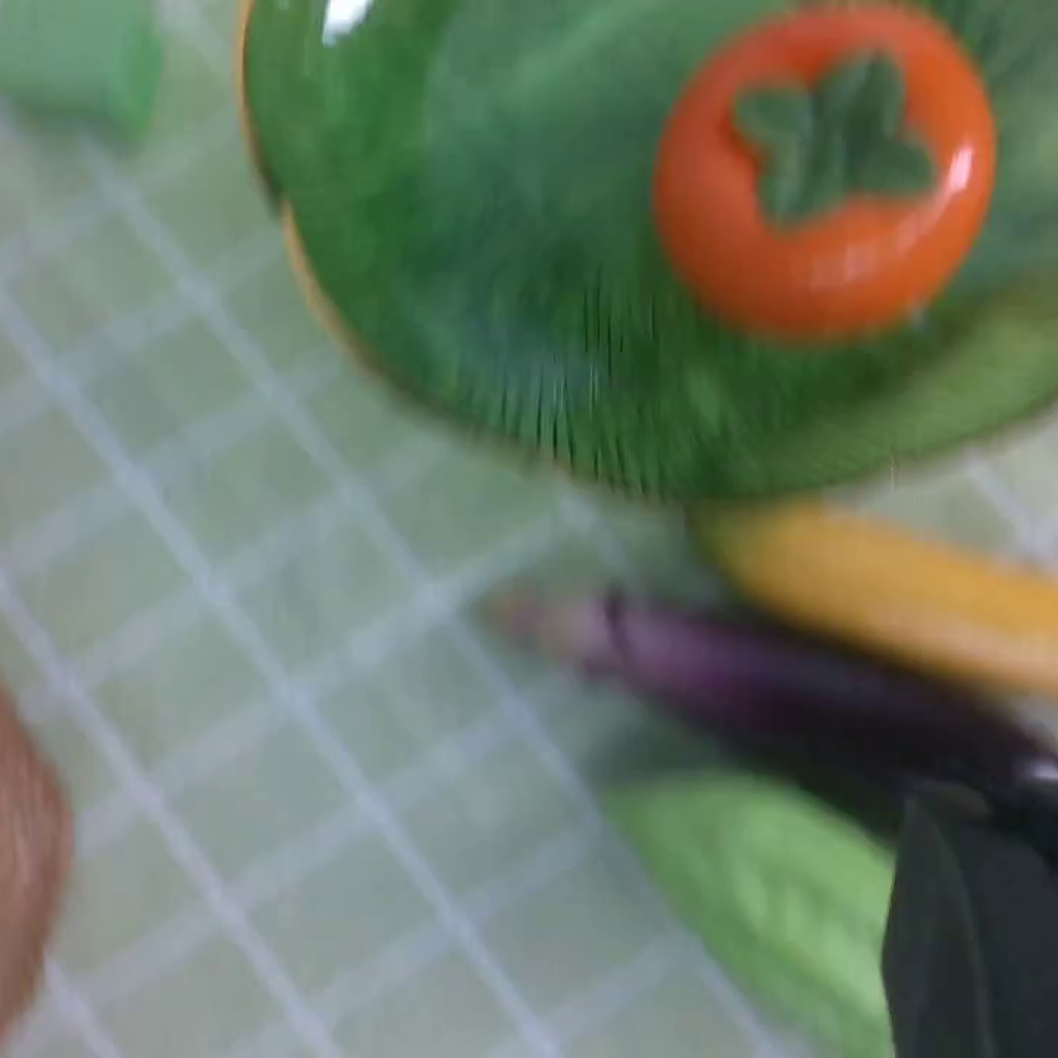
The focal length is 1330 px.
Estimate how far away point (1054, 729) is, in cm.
36.4
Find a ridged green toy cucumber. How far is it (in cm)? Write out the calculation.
Location: (769, 872)
Endpoints: (716, 957), (859, 828)
Size in the image = √((859 − 716)² + (957 − 828)²) = 193 px
Physical size ≈ 4.6 cm
Distance = focal length × physical size / size in the image = 1330 × 4.6 / 193 = 31.7 cm
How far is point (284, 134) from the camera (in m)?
0.348
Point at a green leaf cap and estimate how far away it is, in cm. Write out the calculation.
Location: (828, 137)
Endpoints: (762, 164), (902, 120)
Size in the image = √((902 − 762)² + (164 − 120)²) = 147 px
Physical size ≈ 3.3 cm
Distance = focal length × physical size / size in the image = 1330 × 3.3 / 147 = 29.9 cm
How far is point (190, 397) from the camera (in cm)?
38.0
